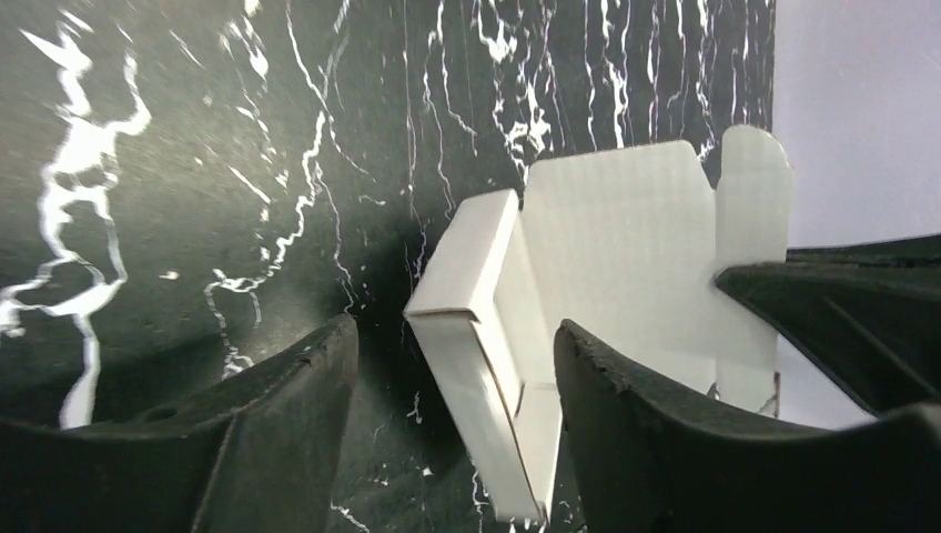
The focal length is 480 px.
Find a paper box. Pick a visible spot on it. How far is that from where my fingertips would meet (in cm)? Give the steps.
Where the fingertips would meet: pixel (454, 328), depth ≈ 14.9 cm
Paper box: pixel (616, 244), depth ≈ 21.1 cm
Forward = object depth − fingertip depth = 21.1 − 14.9 = 6.2 cm
Right of the fingertips ≈ 7.0 cm
Down from the fingertips ≈ -2.9 cm
Distance = √(forward² + right² + down²) = √(6.2² + 7.0² + (-2.9)²) = 9.8 cm
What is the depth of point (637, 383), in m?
0.092
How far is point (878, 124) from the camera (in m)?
0.571
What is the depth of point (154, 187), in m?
0.154
